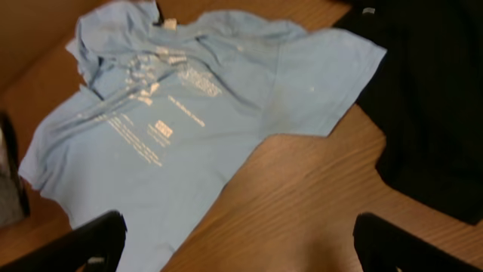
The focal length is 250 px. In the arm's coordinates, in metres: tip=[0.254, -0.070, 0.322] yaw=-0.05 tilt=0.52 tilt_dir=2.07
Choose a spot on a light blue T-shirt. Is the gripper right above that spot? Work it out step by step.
Light blue T-shirt: at (200, 87)
Going straight down, the gripper lands at: (295, 157)
Error right in the image ≈ -0.182 m
Error up in the image ≈ 0.128 m
Image right, in the arm's axes = (cos(yaw), sin(yaw)) = (cos(-0.05), sin(-0.05)) = (0.999, -0.050)
Image up, in the arm's axes = (-sin(yaw), cos(yaw)) = (0.050, 0.999)
Move = error right × image right + error up × image up = -0.182 × (0.999, -0.050) + 0.128 × (0.050, 0.999) = (-0.175, 0.137) m
Target = tip + move = (0.254, -0.070) + (-0.175, 0.137) = (0.079, 0.067) m
Length of the move = √((-0.175)² + 0.137²) = 0.222 m
Lined up (within 0.02 m)? 0.222 ≥ 0.02, so no
